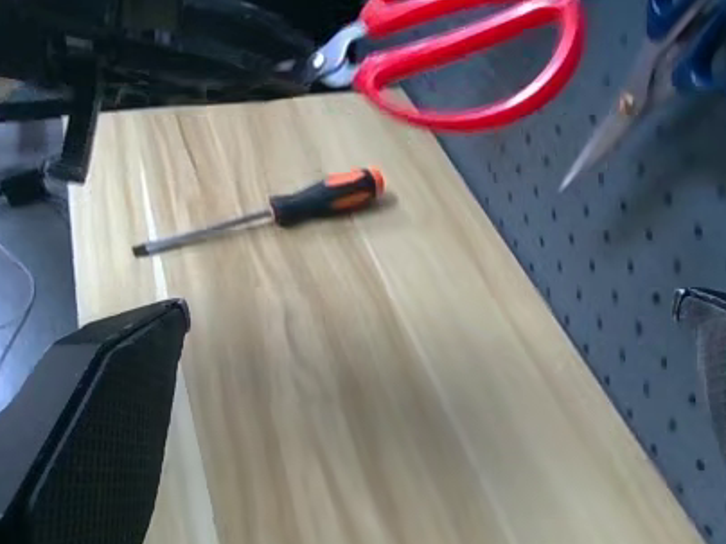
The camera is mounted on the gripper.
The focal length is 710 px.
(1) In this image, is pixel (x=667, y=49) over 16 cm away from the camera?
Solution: yes
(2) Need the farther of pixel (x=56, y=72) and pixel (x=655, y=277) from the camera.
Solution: pixel (x=655, y=277)
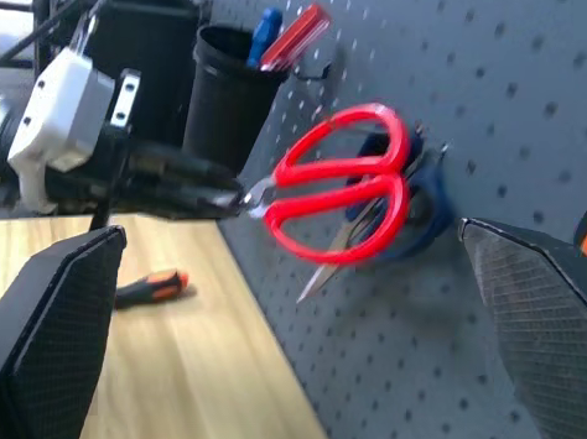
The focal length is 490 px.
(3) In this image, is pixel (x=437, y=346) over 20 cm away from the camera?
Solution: yes
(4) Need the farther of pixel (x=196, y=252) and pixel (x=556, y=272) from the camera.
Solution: pixel (x=196, y=252)
